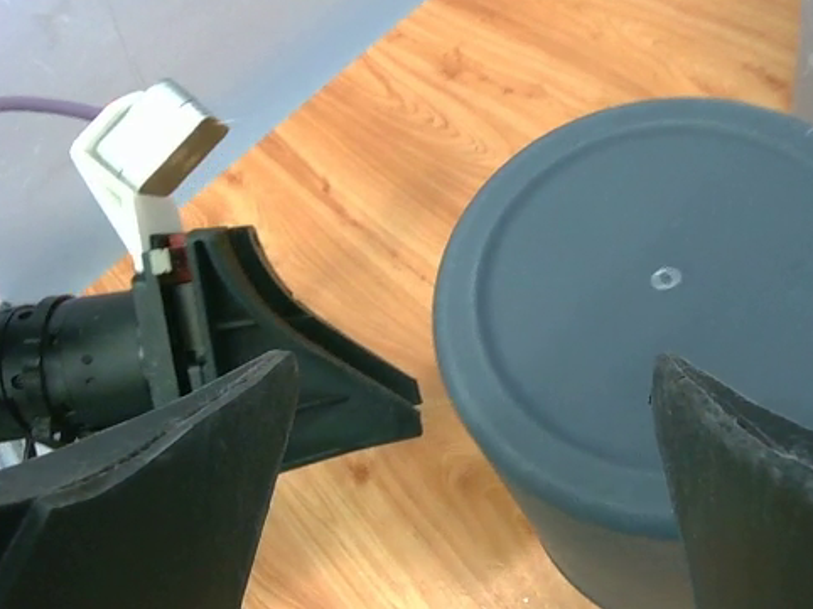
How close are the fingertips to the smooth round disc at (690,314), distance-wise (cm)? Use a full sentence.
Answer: The gap between the jaw tips and the smooth round disc at (690,314) is about 8.4 cm.
